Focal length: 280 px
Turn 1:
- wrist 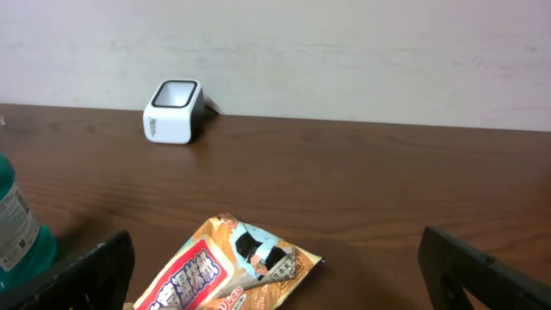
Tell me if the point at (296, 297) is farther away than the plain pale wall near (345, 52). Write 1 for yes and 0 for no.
0
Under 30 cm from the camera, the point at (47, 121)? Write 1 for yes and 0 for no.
0
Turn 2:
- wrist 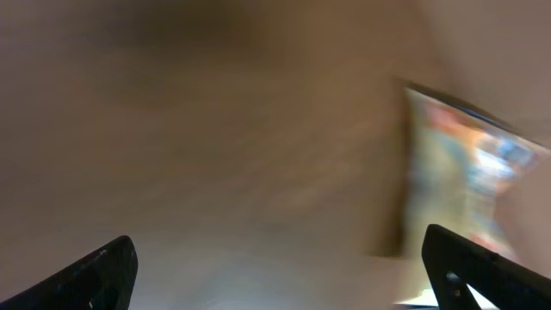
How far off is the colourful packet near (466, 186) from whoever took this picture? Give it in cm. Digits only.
32.4
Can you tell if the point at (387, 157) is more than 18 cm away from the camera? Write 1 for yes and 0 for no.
1
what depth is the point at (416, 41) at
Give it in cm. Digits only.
31.5
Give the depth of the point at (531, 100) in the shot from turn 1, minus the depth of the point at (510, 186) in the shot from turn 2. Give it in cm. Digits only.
17.1
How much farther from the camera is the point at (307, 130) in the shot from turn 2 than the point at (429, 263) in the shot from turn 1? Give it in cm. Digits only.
18.0
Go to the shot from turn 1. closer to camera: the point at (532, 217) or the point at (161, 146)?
point at (532, 217)
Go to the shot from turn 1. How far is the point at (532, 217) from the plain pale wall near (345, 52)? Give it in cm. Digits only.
37.0
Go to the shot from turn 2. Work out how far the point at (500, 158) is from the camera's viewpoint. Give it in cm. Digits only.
34.2
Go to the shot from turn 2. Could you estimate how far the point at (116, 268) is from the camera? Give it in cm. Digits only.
8.3
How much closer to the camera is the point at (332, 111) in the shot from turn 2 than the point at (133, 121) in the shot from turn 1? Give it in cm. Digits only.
31.0
